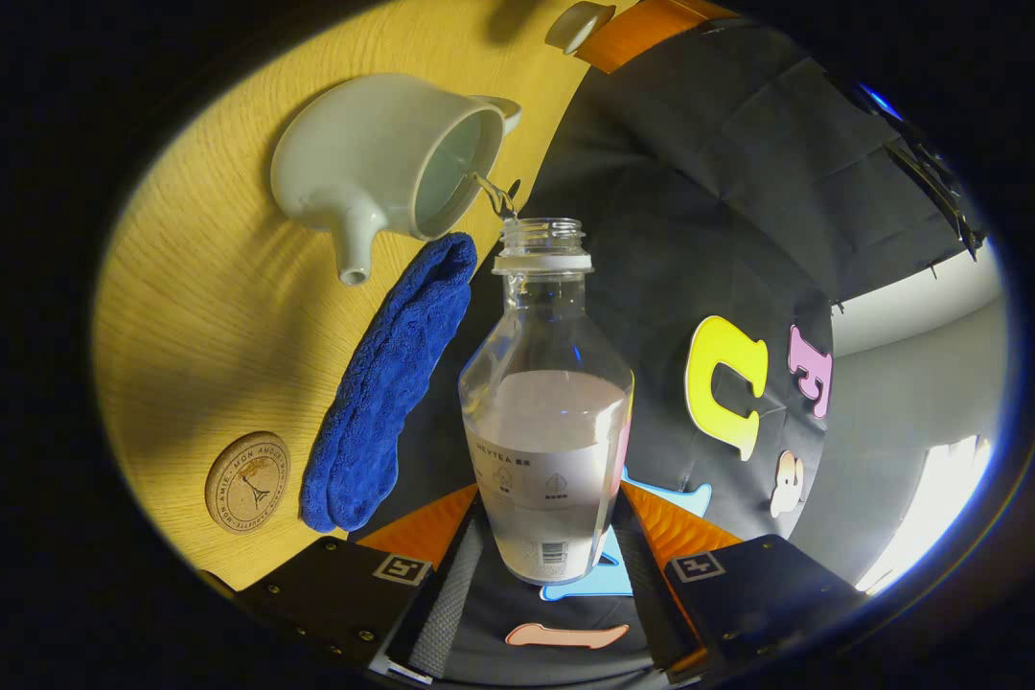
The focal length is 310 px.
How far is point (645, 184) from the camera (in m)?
0.777
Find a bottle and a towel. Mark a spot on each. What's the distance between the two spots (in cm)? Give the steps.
Bottle: at (547, 379), depth ~ 8.4 cm
Towel: at (351, 463), depth ~ 23.5 cm
Offset across the image ~ 22.4 cm
Depth offset = 23.5 - 8.4 = 15.1 cm
Total distance = sqrt(offset across the image**2 + depth offset**2) = sqrt(22.4**2 + 15.1**2) = 27.0 cm
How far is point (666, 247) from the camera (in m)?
0.705
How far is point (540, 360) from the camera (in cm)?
8.7
